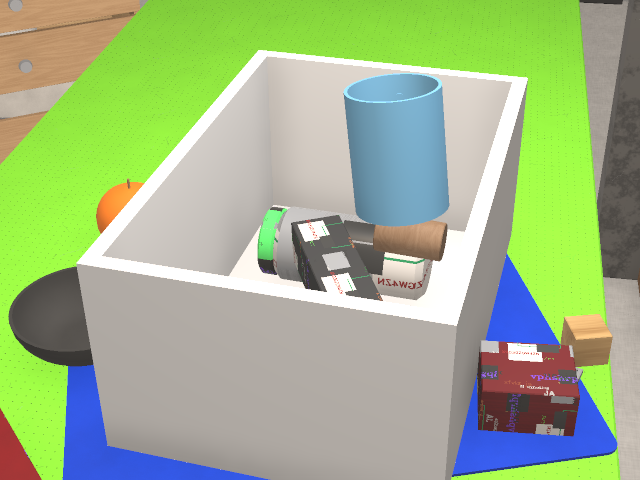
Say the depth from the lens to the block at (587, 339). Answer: approximately 844 mm
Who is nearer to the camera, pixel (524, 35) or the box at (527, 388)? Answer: the box at (527, 388)
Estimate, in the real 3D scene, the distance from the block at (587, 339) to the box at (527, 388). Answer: approximately 96 mm
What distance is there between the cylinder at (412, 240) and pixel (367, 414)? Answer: approximately 212 mm
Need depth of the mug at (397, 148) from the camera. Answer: approximately 825 mm
